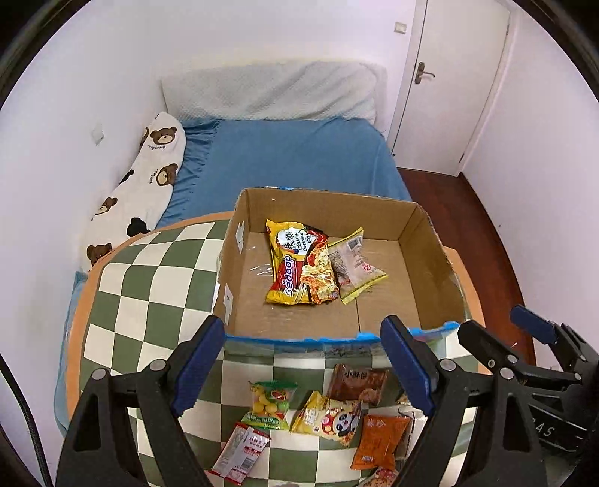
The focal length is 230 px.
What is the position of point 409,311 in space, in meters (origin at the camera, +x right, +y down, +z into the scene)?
(0.195, 0.108, 0.365)

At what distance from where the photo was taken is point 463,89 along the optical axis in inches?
41.25

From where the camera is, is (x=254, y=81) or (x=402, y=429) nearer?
(x=402, y=429)

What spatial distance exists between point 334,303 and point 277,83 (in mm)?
1402

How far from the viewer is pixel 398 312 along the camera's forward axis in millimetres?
363

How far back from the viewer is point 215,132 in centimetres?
125.5

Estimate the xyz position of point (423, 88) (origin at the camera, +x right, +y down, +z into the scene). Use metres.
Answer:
(0.884, -1.151, 1.142)

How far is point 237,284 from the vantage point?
350 mm

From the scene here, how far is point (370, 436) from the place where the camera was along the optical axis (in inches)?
10.27

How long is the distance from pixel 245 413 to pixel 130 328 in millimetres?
247

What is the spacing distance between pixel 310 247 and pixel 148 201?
0.916 m

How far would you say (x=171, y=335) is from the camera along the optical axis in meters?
0.312

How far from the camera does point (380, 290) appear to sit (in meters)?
0.386

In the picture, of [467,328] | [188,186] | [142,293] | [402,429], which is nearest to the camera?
[467,328]

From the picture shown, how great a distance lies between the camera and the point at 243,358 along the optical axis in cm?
30.8

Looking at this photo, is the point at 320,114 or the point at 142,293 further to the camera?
the point at 320,114

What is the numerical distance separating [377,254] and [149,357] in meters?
0.457

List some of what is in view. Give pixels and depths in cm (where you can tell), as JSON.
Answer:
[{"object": "checkered table", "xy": [150, 277], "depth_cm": 35.8}, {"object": "bear-print bolster pillow", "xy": [144, 180], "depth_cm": 94.1}, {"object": "white door", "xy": [449, 82], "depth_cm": 103.9}, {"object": "clear snack bag", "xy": [356, 264]}, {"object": "blue-sheeted bed", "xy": [296, 157], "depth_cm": 110.7}, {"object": "cardboard box", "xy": [330, 204], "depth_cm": 39.7}]
